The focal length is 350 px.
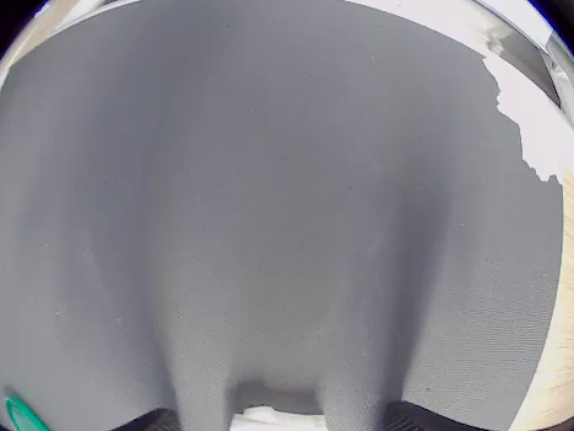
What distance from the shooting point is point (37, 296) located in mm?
79

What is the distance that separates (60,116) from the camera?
0.288 ft

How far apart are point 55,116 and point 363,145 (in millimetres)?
108

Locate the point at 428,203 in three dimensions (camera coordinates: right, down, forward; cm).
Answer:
(3.6, -0.4, 8.3)

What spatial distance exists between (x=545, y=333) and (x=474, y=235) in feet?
0.18

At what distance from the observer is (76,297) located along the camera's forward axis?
0.260ft

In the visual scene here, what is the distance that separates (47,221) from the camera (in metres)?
0.08

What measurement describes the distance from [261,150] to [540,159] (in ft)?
0.33

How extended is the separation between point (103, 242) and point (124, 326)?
0.077 feet

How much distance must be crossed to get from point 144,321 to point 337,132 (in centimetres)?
6.9

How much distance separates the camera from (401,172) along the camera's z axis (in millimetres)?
84

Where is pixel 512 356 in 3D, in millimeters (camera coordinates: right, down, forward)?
(73, 44, 77)

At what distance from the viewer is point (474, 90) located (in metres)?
0.09

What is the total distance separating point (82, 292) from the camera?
8.0 cm

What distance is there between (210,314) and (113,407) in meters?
0.05

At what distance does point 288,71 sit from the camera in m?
0.09

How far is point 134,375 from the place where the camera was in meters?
0.08

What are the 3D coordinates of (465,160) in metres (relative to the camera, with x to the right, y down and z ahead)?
(0.051, -0.017, 0.085)
